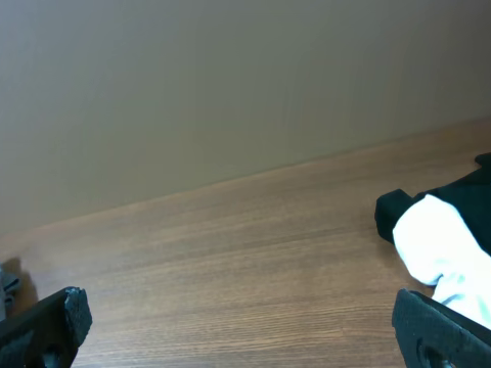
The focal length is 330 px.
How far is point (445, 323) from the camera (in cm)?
7.3
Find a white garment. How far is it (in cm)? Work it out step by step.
Pixel: (447, 262)
Edge pixels: (435, 291), (485, 253)
Size in the image = √((485 - 435)² + (291 - 253)²) = 63 px
Real size ≈ 5.3 cm
Depth = focal length · real size / size in the image = 330 · 5.3 / 63 = 27.8 cm
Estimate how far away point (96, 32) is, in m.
0.54
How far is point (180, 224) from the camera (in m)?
0.56
